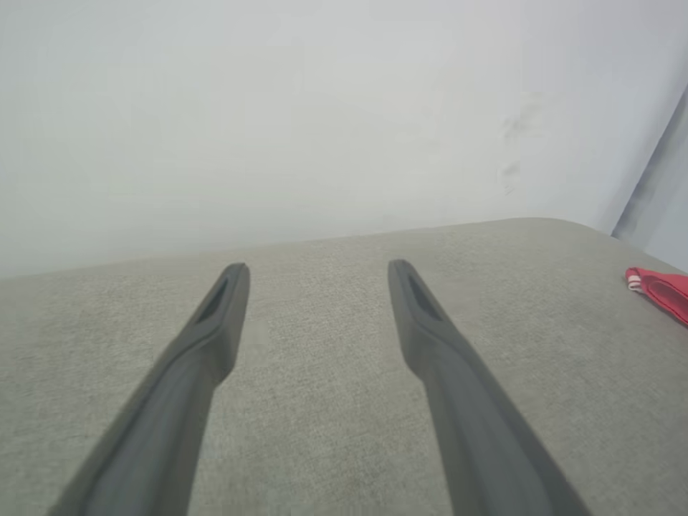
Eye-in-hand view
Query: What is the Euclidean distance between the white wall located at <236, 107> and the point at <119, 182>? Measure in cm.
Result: 18.3 cm
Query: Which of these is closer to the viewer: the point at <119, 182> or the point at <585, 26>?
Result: the point at <119, 182>
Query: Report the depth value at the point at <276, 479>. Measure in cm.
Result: 17.2 cm
